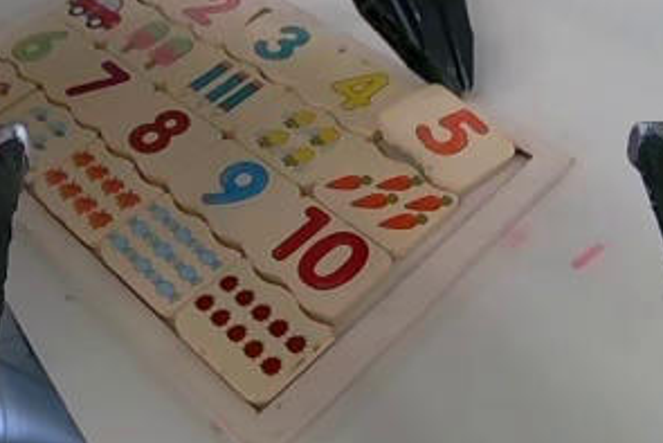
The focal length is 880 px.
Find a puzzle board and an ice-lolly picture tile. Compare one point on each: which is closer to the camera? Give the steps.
Puzzle board: pixel (257, 192), depth: about 26.3 cm
Ice-lolly picture tile: pixel (248, 327), depth: about 23.1 cm
Depths: 23.1 < 26.3
Closer to the camera: ice-lolly picture tile
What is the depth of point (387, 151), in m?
0.268
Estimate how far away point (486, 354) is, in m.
0.218
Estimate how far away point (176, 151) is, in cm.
28.0
